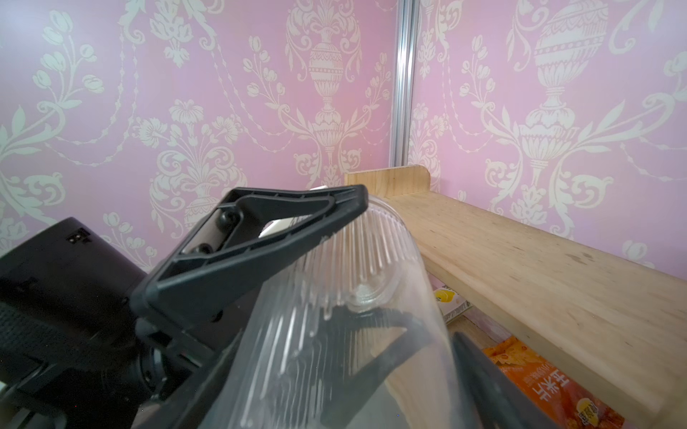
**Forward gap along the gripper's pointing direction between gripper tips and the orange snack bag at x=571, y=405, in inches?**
That'd be 4.1 in.

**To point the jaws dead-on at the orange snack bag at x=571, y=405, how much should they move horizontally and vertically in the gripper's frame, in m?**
Shift 0.280 m to the right and 0.247 m down.

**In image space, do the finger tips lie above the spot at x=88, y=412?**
Yes.

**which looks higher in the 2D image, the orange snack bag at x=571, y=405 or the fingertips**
The fingertips are higher in the 2D image.

